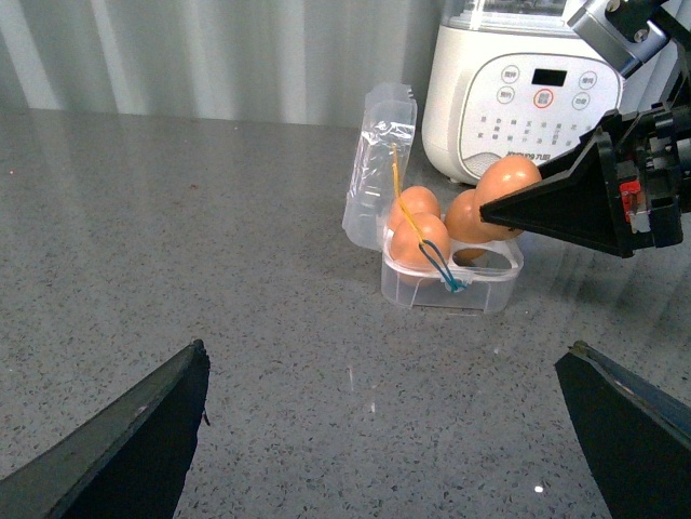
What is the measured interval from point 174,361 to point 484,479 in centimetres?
17.8

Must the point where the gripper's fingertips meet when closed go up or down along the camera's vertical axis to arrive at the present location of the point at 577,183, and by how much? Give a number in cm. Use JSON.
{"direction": "up", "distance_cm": 6.7}

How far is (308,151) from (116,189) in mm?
258

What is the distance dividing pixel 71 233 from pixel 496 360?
374 mm

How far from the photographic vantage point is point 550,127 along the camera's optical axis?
0.440 metres

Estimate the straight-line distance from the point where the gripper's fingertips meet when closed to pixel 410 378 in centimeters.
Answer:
16.7

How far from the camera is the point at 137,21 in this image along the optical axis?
670mm

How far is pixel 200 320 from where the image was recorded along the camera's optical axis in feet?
0.969

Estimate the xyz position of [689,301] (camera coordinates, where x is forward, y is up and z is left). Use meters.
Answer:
(0.344, -0.028, -0.278)

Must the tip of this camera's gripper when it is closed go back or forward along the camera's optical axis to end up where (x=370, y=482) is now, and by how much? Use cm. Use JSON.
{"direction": "forward", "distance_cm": 10.2}

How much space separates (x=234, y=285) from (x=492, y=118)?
31.1 centimetres

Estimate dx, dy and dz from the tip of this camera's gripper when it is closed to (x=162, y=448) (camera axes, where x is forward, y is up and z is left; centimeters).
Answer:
(-2.3, -1.2, 4.3)

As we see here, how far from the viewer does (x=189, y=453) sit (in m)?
0.091

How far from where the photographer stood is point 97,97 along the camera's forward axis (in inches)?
28.97

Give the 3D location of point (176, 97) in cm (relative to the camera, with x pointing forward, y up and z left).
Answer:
(72.9, 28.6, 28.7)

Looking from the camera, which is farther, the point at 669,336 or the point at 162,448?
the point at 669,336

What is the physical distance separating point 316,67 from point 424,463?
0.641m

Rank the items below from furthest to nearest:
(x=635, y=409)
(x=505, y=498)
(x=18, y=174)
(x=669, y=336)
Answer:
(x=18, y=174) → (x=669, y=336) → (x=505, y=498) → (x=635, y=409)

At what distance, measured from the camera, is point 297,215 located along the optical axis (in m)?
0.437

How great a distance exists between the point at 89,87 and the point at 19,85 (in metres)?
0.123

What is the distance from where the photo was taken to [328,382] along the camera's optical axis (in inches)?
10.03

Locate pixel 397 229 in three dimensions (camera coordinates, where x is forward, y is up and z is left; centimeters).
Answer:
(31.0, 2.6, -3.8)

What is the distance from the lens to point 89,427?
70mm

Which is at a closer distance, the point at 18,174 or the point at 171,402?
the point at 171,402

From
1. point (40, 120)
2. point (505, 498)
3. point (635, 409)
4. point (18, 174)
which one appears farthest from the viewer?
point (40, 120)

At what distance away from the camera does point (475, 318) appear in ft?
1.021

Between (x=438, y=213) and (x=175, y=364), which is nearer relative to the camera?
(x=175, y=364)
